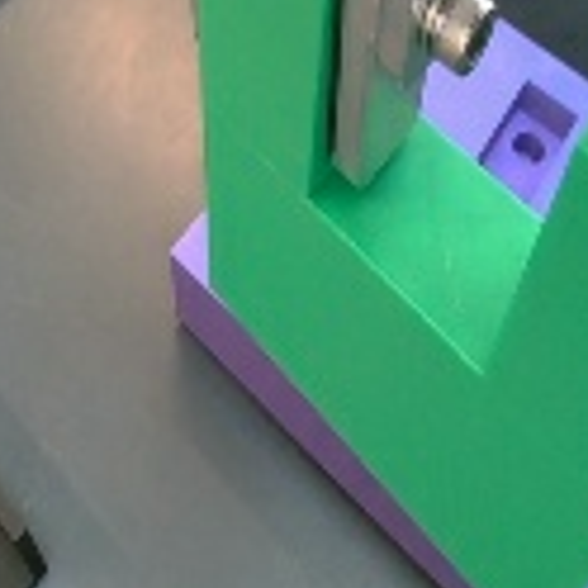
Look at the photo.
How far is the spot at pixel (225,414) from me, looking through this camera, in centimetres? Maybe 40.2 cm.
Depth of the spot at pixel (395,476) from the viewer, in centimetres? It's about 17.5 cm away.
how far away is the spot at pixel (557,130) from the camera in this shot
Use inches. Looks like 17.6 in.
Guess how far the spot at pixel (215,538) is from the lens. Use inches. That's 14.8 in.
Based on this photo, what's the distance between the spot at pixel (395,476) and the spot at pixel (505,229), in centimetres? ~5.4 cm
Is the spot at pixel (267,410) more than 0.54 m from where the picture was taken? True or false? false
